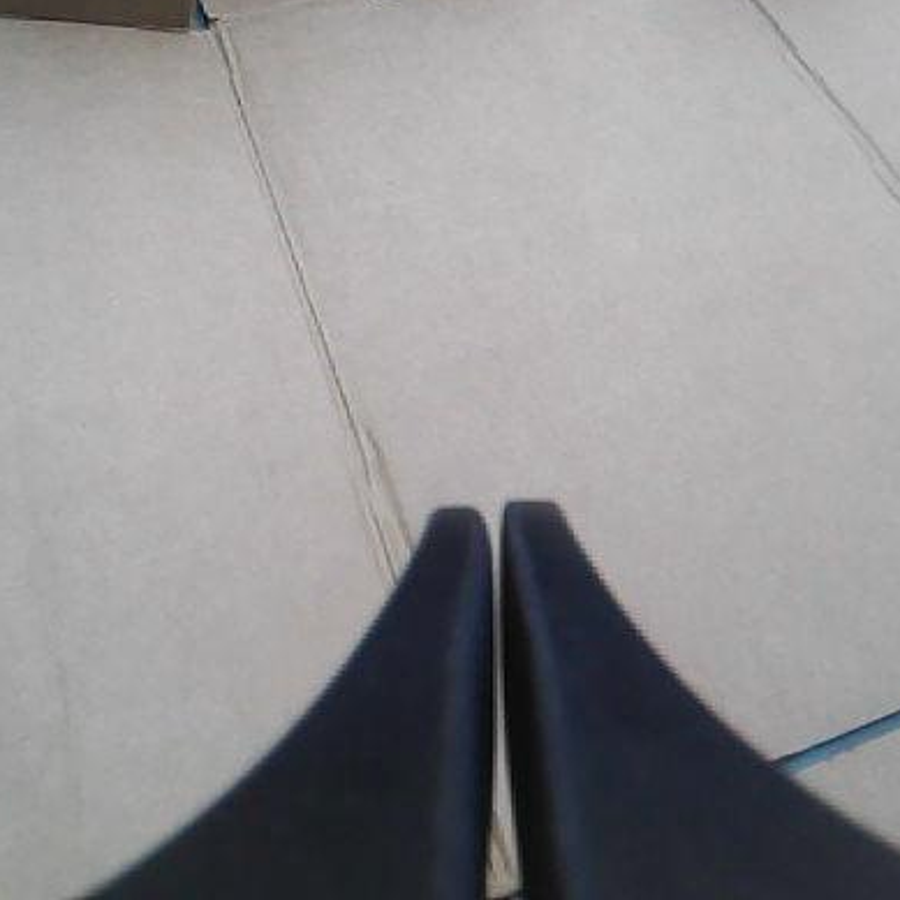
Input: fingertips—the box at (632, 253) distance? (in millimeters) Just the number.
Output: 219
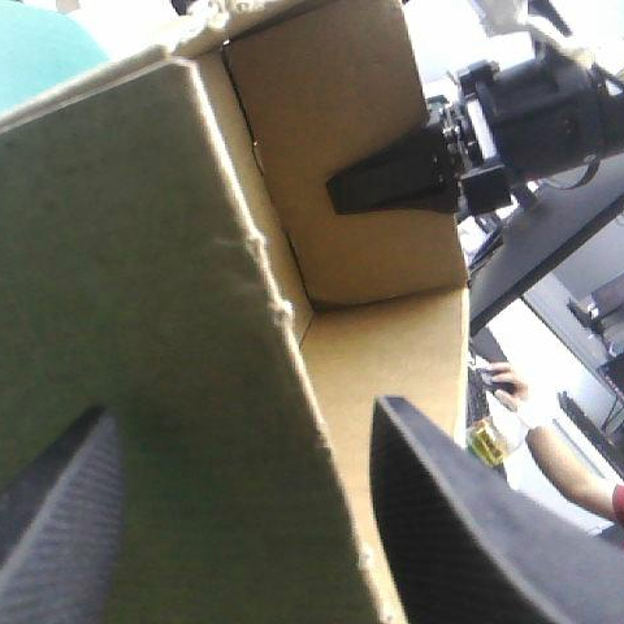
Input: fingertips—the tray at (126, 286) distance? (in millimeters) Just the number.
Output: 37
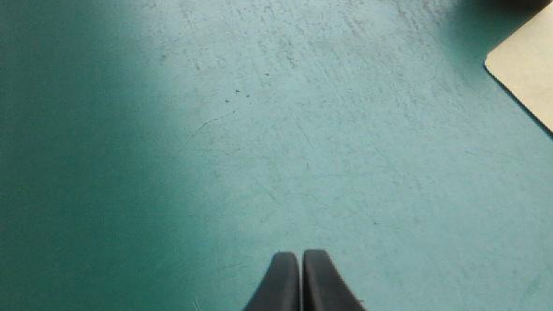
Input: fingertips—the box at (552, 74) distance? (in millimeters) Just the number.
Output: 340
